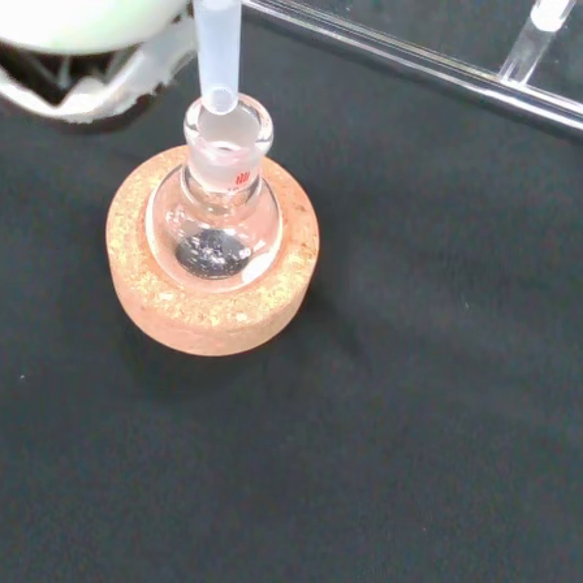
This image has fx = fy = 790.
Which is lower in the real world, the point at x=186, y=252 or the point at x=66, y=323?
the point at x=66, y=323
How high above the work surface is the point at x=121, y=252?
1.1 inches
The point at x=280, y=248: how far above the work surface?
1.2 inches
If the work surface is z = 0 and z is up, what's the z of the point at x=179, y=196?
2.0 inches
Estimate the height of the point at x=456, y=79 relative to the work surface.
0.0 inches
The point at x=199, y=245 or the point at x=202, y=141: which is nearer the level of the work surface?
the point at x=199, y=245
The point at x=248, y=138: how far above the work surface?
3.5 inches
